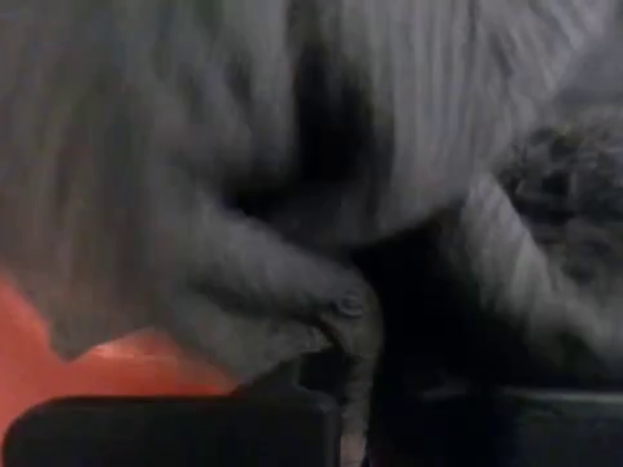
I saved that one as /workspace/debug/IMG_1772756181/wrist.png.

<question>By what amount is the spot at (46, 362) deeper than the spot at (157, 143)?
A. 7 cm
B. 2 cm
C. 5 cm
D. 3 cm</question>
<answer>C</answer>
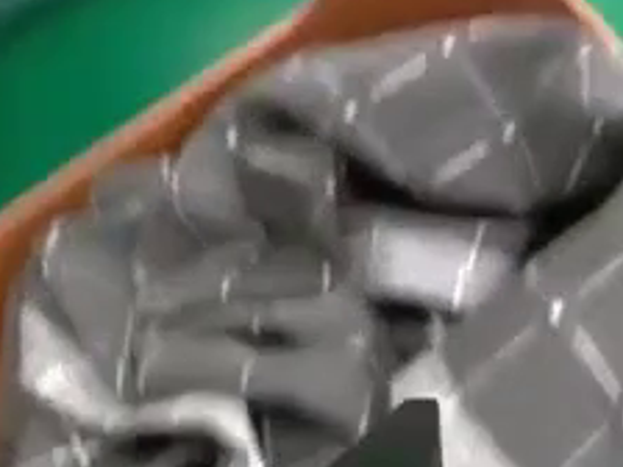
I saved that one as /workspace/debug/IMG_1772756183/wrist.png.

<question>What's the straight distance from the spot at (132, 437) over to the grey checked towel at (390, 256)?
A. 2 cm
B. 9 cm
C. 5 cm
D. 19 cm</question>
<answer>B</answer>
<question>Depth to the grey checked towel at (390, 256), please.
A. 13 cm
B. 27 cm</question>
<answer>B</answer>
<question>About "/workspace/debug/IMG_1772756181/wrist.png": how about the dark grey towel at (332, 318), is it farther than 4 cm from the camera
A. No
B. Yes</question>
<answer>B</answer>
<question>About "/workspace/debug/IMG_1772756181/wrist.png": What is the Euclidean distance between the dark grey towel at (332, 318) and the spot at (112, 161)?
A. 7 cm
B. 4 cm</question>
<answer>A</answer>
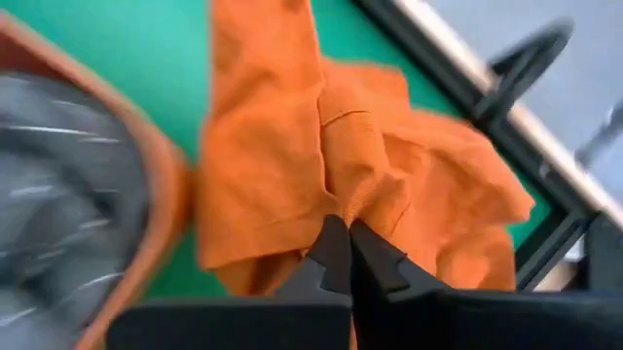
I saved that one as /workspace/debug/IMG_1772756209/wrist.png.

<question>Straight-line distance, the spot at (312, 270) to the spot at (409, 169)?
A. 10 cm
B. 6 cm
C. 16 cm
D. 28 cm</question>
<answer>A</answer>
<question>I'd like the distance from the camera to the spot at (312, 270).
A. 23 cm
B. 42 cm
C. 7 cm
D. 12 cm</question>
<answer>C</answer>
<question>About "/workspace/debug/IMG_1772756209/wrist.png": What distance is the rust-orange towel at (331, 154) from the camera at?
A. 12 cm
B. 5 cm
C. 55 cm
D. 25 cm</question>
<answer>A</answer>
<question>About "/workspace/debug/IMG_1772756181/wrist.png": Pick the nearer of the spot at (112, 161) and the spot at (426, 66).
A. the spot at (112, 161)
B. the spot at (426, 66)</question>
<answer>B</answer>
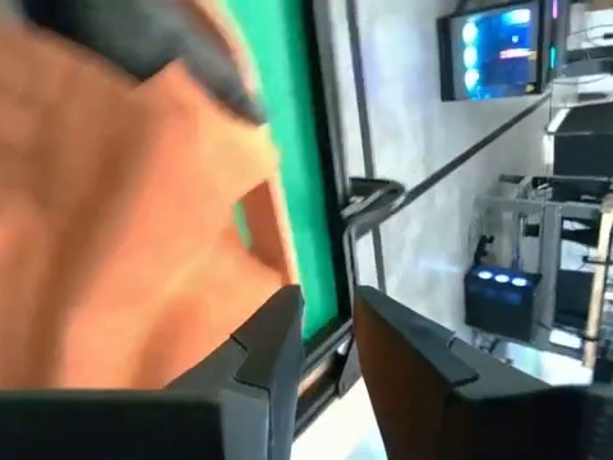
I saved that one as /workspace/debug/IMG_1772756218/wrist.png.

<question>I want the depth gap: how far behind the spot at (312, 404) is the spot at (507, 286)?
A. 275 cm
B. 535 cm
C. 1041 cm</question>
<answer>A</answer>
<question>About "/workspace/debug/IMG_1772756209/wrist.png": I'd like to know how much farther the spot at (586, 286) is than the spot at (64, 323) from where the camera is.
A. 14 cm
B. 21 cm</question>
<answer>A</answer>
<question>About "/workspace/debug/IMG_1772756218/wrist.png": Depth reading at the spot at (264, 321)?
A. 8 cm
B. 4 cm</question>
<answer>A</answer>
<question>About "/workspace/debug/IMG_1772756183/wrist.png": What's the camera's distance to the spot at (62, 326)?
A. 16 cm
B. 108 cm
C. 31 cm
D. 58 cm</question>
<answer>C</answer>
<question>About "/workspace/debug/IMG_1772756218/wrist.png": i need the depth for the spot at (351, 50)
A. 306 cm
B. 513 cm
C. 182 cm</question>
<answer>C</answer>
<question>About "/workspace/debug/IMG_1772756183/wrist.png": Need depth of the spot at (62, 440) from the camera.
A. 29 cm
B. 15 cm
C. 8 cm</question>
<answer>A</answer>
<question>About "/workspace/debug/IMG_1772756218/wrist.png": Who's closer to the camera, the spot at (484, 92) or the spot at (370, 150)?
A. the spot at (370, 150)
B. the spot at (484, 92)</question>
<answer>A</answer>
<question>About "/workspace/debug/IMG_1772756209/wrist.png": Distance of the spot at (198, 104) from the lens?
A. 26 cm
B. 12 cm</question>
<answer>A</answer>
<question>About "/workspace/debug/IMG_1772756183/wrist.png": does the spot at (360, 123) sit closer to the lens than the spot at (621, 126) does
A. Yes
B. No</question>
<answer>B</answer>
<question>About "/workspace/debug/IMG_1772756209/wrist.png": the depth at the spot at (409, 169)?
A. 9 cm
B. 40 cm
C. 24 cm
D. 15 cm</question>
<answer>D</answer>
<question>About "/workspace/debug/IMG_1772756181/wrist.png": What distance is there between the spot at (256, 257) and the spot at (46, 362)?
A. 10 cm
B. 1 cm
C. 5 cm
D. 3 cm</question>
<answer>A</answer>
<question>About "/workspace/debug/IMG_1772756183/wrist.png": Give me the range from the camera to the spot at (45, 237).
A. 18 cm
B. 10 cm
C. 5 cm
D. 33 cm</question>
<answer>D</answer>
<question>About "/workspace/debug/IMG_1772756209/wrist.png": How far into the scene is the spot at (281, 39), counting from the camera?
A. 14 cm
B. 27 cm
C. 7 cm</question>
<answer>A</answer>
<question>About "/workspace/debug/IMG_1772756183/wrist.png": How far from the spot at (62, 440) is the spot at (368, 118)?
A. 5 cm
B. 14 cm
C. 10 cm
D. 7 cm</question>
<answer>B</answer>
